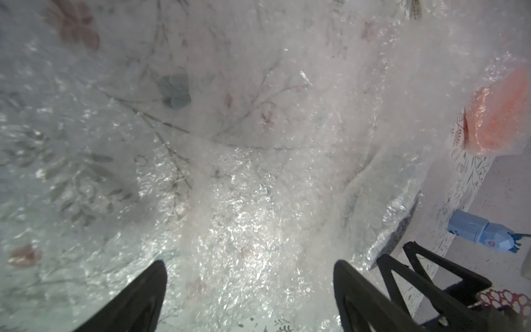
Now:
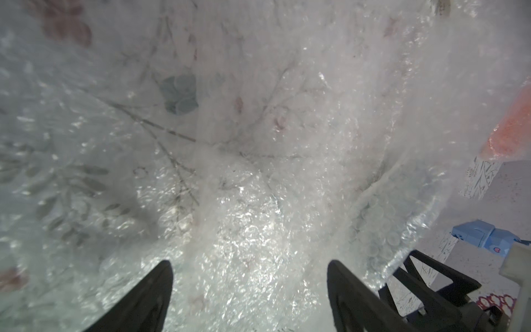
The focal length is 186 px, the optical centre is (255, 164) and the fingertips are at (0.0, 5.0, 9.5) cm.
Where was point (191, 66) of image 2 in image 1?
[185, 66]
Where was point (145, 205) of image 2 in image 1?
[145, 190]
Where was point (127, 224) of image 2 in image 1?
[128, 208]
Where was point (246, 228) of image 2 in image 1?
[239, 215]
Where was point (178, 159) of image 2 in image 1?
[174, 148]
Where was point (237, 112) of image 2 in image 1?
[226, 106]
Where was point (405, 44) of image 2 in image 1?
[380, 45]
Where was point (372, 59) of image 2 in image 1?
[351, 58]
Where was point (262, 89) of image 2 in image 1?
[248, 86]
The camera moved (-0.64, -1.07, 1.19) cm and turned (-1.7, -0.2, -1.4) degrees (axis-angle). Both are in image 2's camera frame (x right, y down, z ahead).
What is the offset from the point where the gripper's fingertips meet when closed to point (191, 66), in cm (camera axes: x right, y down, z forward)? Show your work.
In image 1: (185, 66)
Lens distortion: small
With the camera's turn undone = (185, 66) rotated by (1.7, 0.2, 1.4) degrees = (187, 57)
Shift in y = 57 - 66 = -9 px, too small to triangulate
Depth ≈ 8.8 cm
Right of the camera ≈ -3.0 cm
Down from the camera ≈ -4.4 cm
From the fingertips = (right, down, depth) - fingertips = (-3.0, -4.4, 8.8) - (0.0, 5.0, 9.5) = (-3.0, -9.4, -0.7) cm
Between the fingers? no
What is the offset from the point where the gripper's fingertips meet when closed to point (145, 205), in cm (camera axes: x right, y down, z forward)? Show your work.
In image 1: (145, 190)
Lens distortion: small
With the camera's turn undone = (145, 190) rotated by (1.7, 0.2, 1.4) degrees = (146, 182)
Shift in y = 182 - 205 = -23 px
Pixels from centre = 182 - 164 = 18 px
Depth = (focal length * move down - pixels from centre * move ahead) / shift = (186 * (-1.07) - 18 * 1.19) / (-23) = (-199.02 - 21.42) / (-23) = -220.44 / (-23) = 9.6 cm
Right of the camera = (x - centre x) * depth / focal length = (145 - 255) * 9.6 / 186 = -5.7 cm
Down from the camera = (y - centre y) * depth / focal length = (205 - 164) * 9.6 / 186 = 2.1 cm
From the fingertips = (right, down, depth) - fingertips = (-5.7, 2.1, 9.6) - (0.0, 5.0, 9.5) = (-5.7, -2.9, 0.1) cm
Between the fingers? no
